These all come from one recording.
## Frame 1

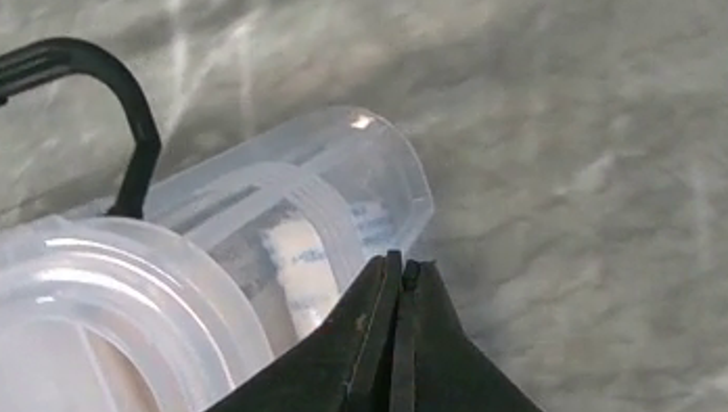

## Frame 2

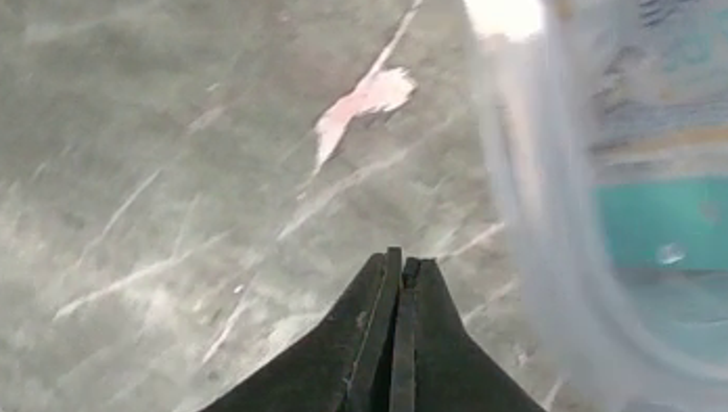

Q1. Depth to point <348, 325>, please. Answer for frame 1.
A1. ~4.4 in

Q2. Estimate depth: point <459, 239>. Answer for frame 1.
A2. ~9.7 in

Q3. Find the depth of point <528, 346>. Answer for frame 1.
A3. ~9.8 in

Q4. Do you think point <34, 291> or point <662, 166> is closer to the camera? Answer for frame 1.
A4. point <34, 291>

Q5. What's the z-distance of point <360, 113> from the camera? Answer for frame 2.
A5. ~9.3 in

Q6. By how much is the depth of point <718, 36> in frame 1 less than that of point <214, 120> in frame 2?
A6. 1.3 in

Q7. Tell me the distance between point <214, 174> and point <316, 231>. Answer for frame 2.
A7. ~1.2 in

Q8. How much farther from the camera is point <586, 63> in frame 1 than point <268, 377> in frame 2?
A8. 5.0 in

